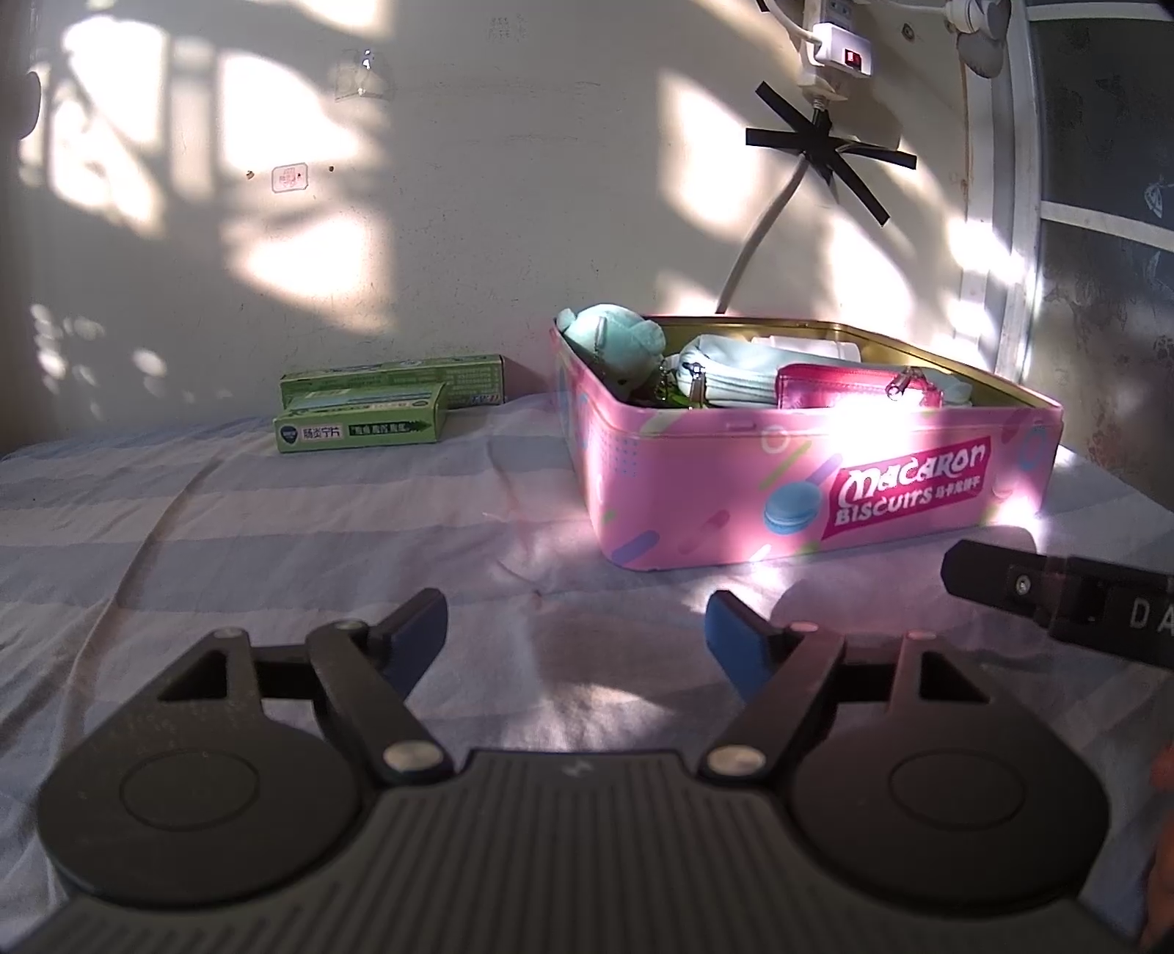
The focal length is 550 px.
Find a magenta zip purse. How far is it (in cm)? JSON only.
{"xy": [843, 386], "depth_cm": 27.5}
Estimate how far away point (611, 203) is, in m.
0.443
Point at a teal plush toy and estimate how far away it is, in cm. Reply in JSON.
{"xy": [613, 338], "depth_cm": 37.3}
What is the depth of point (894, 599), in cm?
20.2
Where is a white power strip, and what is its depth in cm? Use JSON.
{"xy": [837, 44], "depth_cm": 33.8}
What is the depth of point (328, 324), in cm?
44.0
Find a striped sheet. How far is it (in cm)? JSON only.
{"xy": [293, 529], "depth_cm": 25.9}
